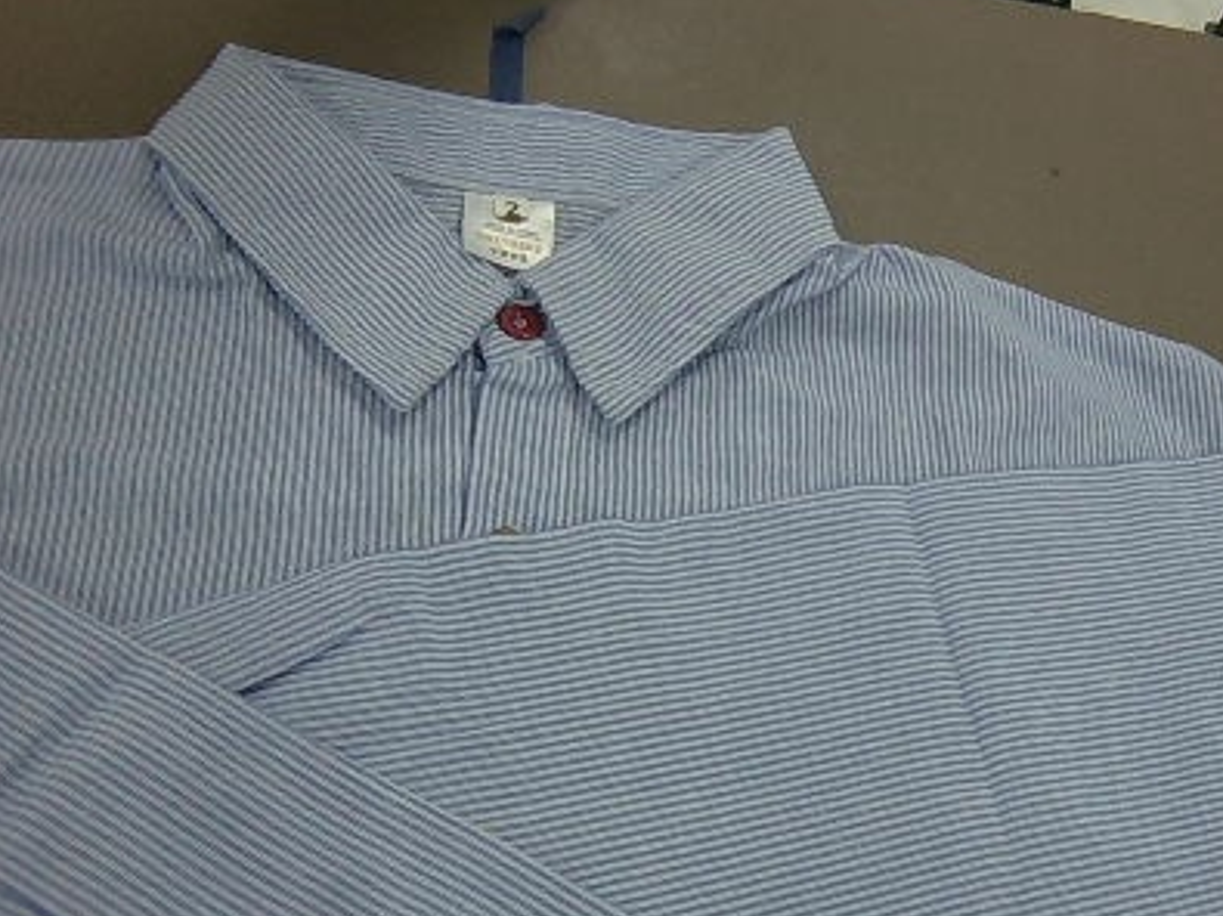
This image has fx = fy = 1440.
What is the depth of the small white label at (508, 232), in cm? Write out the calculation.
True size ≈ 2.7 cm
Opposite edges: (462, 232), (555, 232)
Size in pixels = 555 - 462 = 93 px
Distance = focal length · true size / size in pixels = 1440 · 2.7 / 93 = 41.8 cm
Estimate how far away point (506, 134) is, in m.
0.429
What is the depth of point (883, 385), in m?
0.433
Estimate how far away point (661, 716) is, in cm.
36.3
